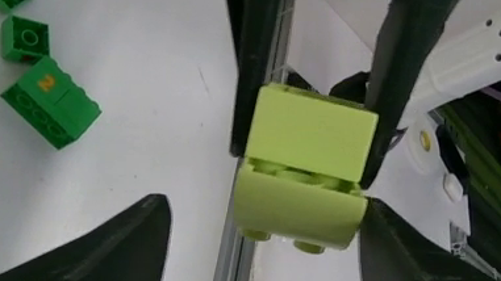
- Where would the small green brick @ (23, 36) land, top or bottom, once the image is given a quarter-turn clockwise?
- Top.
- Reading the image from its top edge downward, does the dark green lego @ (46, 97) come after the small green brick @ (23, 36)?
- Yes.
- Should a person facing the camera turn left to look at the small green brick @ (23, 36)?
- No.
